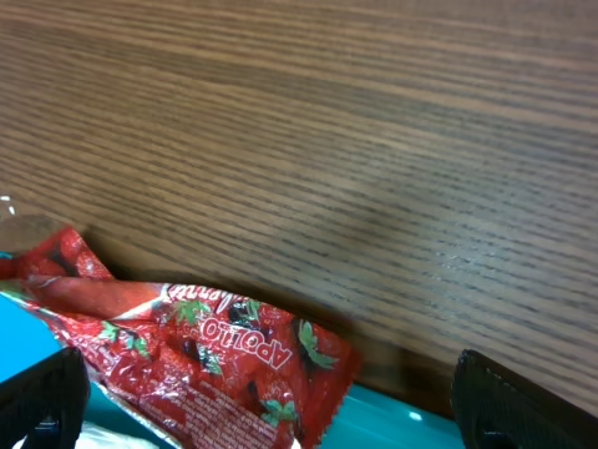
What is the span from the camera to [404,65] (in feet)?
0.53

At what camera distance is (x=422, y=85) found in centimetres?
16.0

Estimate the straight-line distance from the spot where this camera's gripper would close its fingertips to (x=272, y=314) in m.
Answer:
0.04

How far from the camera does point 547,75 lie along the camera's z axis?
152mm

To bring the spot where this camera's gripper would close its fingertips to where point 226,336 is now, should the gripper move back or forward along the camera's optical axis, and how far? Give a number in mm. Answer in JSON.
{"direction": "forward", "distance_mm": 42}

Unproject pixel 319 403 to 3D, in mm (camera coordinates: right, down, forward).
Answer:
(6, 57, 131)

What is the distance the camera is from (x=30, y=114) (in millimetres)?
195

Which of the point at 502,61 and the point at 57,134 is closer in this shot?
the point at 502,61

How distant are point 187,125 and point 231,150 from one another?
0.03 m

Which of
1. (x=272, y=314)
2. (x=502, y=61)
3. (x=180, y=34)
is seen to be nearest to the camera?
(x=272, y=314)

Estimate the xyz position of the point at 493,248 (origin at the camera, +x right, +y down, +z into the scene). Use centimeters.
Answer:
(6.8, 0.9, 14.8)

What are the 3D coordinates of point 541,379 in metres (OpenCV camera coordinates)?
(0.080, 0.051, 0.139)

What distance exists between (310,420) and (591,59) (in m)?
0.16

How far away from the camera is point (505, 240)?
147mm

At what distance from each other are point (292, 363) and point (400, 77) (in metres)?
0.12

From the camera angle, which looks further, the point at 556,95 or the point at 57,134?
the point at 57,134

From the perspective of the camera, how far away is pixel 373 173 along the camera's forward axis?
0.16m

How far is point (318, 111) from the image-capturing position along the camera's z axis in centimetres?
16.7

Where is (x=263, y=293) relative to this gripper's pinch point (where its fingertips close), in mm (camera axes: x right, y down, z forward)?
(-7, -7, 66)

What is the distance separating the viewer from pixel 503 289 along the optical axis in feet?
0.48

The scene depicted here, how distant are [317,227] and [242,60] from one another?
3.23 inches

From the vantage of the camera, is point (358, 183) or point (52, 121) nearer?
point (358, 183)

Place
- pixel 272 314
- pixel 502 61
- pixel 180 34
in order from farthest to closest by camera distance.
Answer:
pixel 180 34, pixel 502 61, pixel 272 314

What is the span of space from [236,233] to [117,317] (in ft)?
0.18

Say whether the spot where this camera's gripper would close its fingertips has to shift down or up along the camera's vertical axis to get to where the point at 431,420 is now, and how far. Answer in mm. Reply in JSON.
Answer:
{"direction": "down", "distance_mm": 31}

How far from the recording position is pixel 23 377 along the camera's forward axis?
0.07 m

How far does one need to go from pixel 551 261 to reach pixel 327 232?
0.08 metres
